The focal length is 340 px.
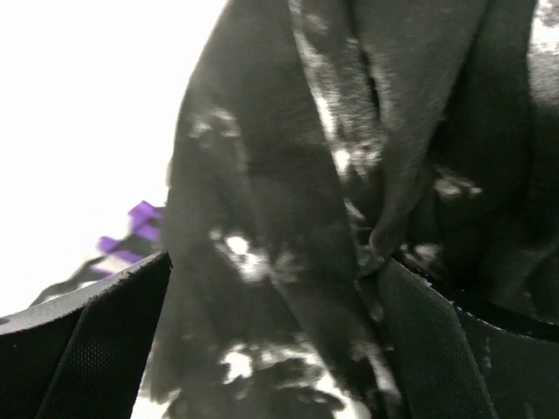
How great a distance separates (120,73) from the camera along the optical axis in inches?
15.10

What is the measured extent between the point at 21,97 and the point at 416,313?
0.430 m

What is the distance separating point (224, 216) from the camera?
15.5 cm

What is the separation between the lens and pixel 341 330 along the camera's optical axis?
129 mm

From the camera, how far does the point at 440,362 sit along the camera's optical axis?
0.092 m

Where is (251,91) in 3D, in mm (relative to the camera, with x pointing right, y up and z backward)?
(-12, 50, -142)

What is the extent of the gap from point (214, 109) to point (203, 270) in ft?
0.242

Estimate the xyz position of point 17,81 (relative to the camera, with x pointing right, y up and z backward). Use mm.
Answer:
(-267, 133, -345)

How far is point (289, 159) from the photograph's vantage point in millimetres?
139

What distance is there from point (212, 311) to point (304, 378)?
0.163 ft

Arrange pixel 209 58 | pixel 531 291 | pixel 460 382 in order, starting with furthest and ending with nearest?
1. pixel 209 58
2. pixel 531 291
3. pixel 460 382

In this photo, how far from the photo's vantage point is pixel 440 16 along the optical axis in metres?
0.101

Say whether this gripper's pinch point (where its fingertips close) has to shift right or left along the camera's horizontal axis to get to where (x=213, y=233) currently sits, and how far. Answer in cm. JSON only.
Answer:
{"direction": "left", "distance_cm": 2.7}

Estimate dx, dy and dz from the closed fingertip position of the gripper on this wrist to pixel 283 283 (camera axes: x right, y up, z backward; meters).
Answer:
(0.005, -0.009, 0.008)

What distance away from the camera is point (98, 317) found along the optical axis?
9.0cm

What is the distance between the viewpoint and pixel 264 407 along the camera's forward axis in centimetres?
14.3

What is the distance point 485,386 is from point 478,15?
0.324 feet

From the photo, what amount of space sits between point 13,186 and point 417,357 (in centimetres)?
49.7

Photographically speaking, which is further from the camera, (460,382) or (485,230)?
(485,230)

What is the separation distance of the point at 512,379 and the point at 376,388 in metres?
0.068

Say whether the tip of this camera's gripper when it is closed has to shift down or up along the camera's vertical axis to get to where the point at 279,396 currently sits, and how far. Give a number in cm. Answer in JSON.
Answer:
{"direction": "down", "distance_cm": 5.6}

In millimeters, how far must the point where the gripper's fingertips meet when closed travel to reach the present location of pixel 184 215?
48

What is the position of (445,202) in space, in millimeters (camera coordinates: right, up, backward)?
(57, 3, -117)

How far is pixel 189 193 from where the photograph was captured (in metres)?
0.164

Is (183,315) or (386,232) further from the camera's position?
(183,315)

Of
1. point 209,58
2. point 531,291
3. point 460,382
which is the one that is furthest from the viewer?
point 209,58
